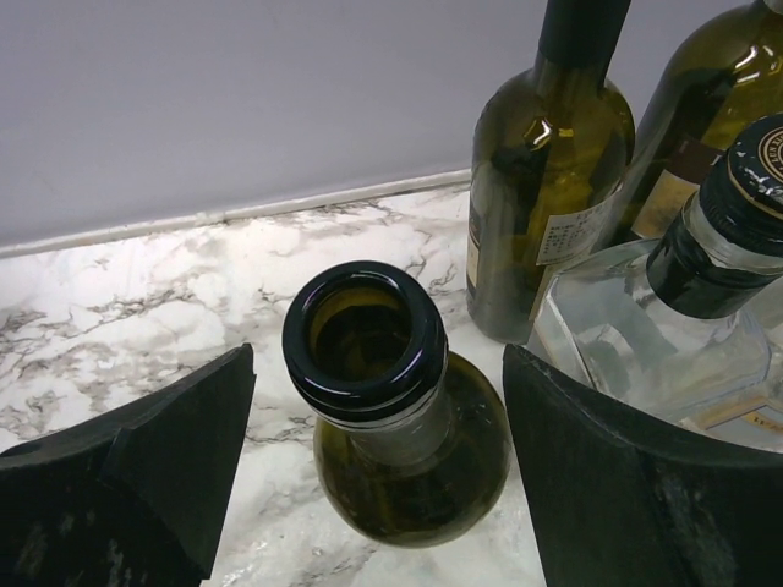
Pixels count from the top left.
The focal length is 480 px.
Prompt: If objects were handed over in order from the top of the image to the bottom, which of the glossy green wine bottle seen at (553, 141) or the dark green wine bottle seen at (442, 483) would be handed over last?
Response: the dark green wine bottle

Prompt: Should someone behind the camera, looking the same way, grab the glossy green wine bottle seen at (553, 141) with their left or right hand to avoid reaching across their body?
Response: right

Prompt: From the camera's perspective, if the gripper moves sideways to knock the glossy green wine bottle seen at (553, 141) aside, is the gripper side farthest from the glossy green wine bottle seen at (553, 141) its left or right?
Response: left

